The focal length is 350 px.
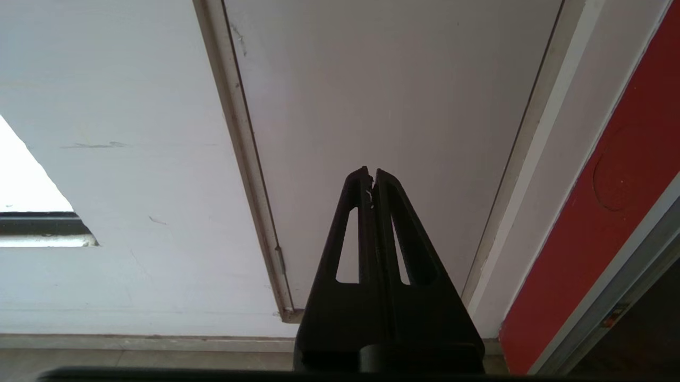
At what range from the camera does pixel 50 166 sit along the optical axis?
672 mm

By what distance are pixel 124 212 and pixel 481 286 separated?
88.1cm

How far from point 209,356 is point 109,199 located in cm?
66.5

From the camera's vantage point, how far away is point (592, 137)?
0.59m

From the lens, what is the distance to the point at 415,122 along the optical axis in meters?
0.62

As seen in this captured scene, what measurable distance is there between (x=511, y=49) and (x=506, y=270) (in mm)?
525

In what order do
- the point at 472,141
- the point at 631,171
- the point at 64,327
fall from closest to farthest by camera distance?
the point at 631,171, the point at 472,141, the point at 64,327

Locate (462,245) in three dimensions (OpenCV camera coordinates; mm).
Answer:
(293, 129, 833)

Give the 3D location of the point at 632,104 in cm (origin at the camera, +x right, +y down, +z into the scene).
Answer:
(44.0, -13.3, 51.6)

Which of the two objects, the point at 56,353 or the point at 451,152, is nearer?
the point at 451,152

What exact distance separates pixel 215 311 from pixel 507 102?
36.41 inches

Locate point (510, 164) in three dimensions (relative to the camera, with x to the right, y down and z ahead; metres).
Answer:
(0.332, -0.057, 0.676)

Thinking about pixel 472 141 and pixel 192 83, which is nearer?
pixel 192 83

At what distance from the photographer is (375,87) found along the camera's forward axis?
22.83 inches

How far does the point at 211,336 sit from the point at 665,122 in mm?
1214

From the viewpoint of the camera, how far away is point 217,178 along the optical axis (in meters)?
0.68

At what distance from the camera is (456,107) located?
601mm

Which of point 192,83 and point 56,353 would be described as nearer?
point 192,83

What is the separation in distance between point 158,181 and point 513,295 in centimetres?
89.3

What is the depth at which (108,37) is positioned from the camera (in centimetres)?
51.1

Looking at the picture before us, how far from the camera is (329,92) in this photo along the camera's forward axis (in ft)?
1.93

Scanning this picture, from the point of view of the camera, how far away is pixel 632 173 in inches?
20.30

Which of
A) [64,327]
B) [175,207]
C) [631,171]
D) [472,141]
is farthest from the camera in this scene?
[64,327]
